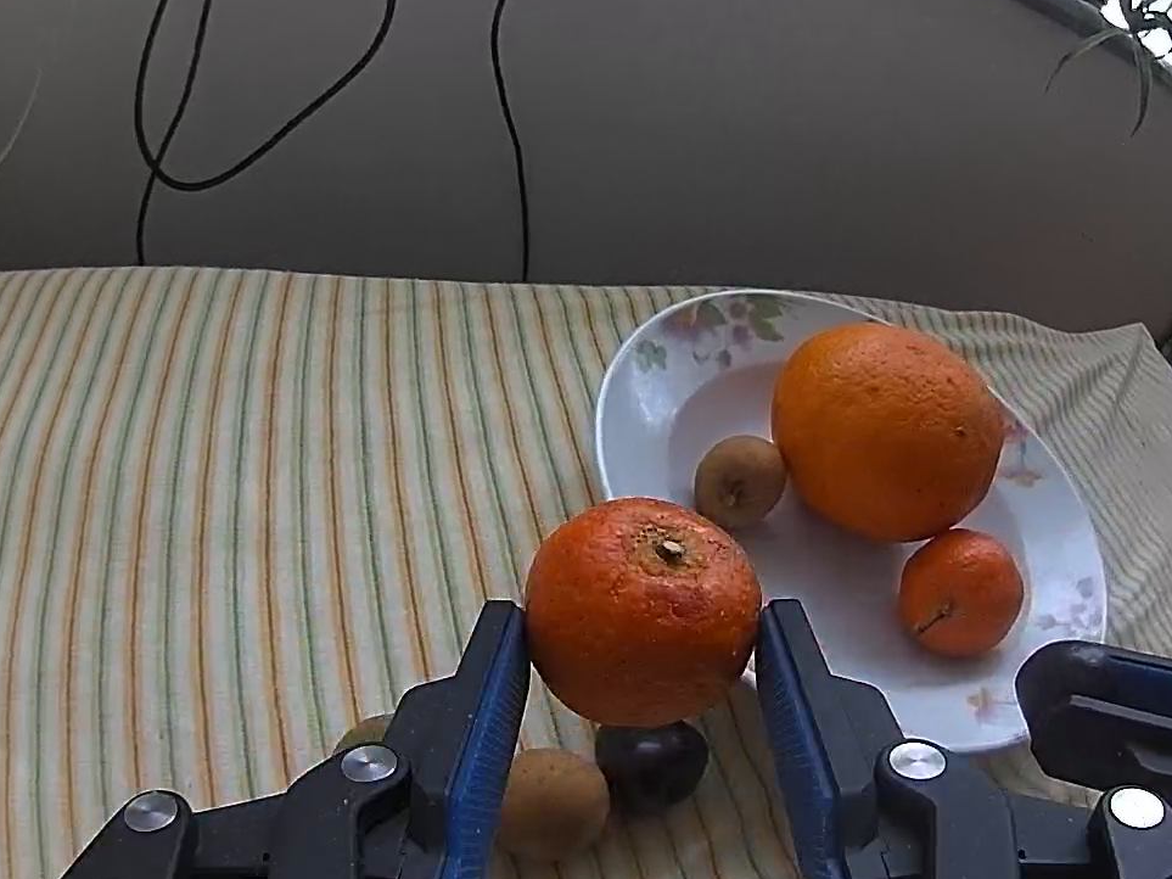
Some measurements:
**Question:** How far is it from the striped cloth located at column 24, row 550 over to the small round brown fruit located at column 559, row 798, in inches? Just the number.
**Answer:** 6.2

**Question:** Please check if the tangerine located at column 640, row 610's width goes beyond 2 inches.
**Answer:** no

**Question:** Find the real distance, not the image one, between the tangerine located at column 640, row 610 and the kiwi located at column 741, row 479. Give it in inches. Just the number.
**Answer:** 4.3

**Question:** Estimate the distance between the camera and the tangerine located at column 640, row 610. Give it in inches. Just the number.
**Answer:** 4.2

